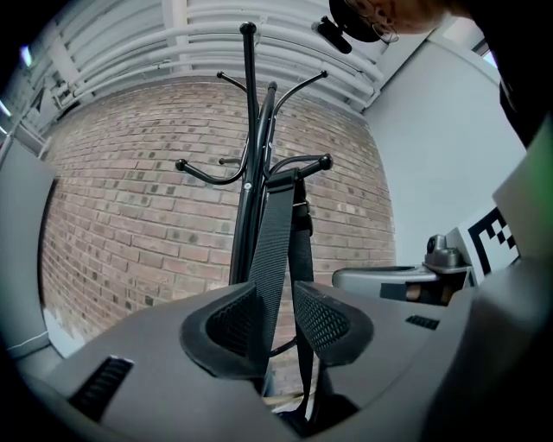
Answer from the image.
How far off is the rack at [312, 168] from whoever took this picture?
That's 16.9 cm.
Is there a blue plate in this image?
No.
Which is at less depth: point [361, 130] or point [190, 242]?
The closer one is point [190, 242].
